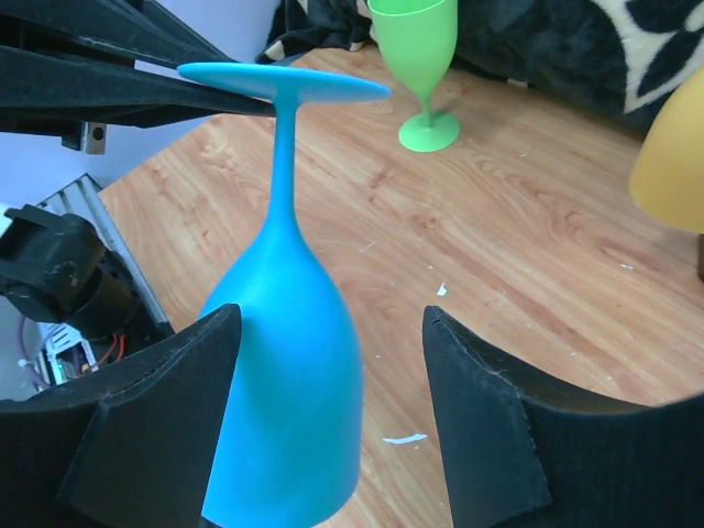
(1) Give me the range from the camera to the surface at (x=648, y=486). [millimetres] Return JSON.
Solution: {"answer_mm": 44}
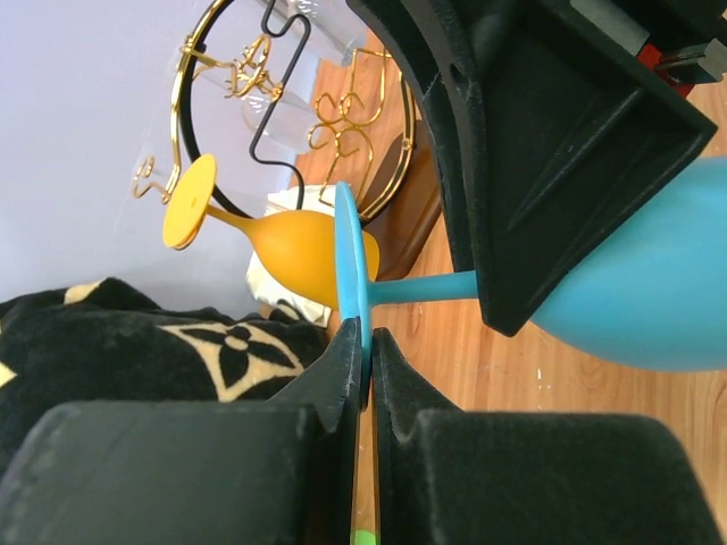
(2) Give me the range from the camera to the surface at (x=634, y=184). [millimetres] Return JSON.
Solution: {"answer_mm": 122}
